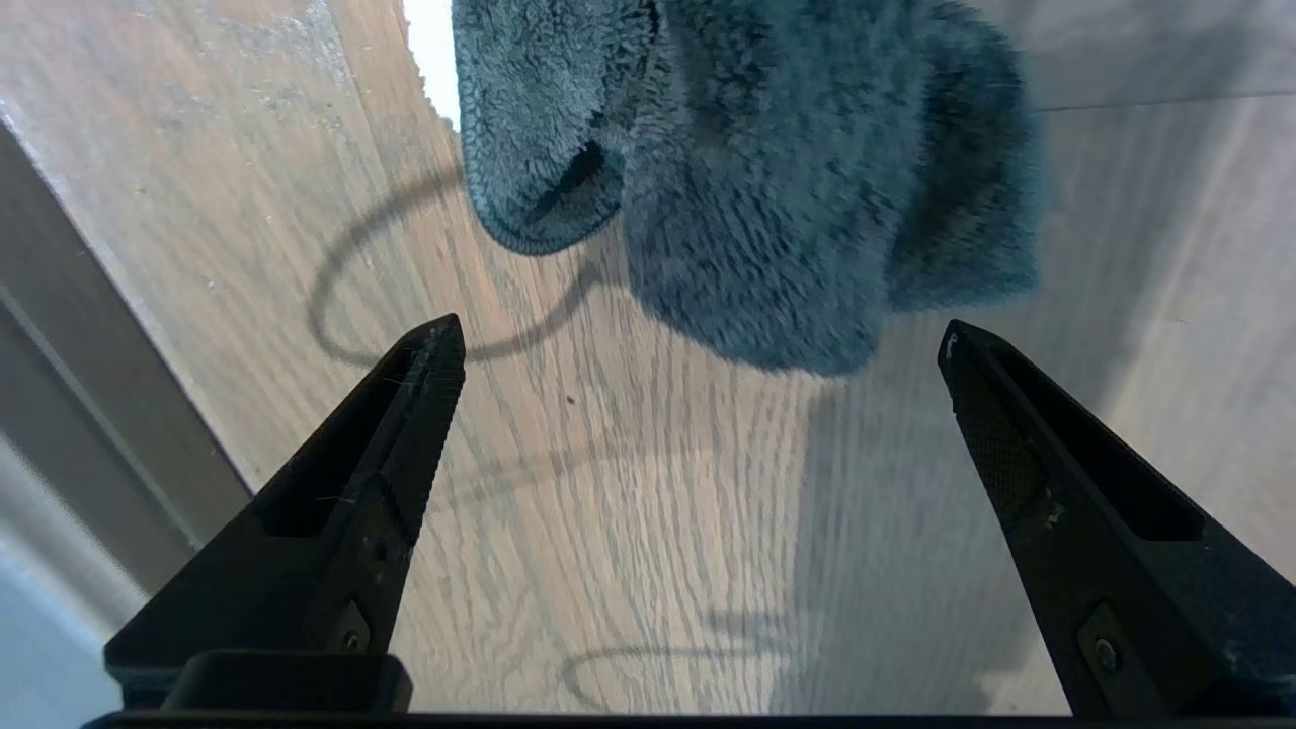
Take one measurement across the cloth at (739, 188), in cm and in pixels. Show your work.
True size ≈ 12.8 cm
Edges: (466, 188), (1039, 188)
Size in the image = 1039 - 466 = 573 px
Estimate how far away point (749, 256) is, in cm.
10.7
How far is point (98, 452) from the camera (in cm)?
22.8
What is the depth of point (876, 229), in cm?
10.6
